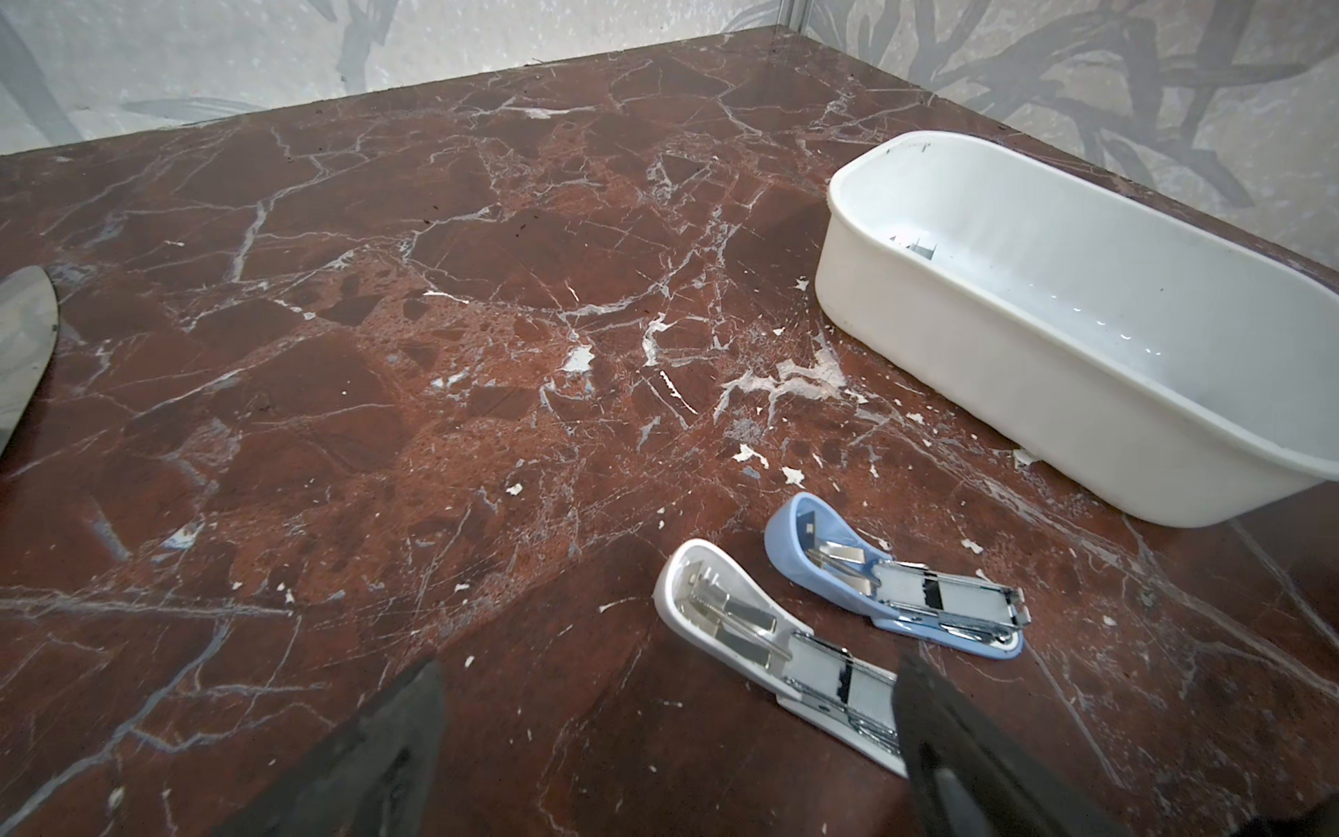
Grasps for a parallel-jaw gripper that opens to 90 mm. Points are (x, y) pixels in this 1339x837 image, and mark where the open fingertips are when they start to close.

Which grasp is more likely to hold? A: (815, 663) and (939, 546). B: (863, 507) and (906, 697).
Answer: B

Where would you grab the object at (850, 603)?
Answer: [[876, 537], [890, 661]]

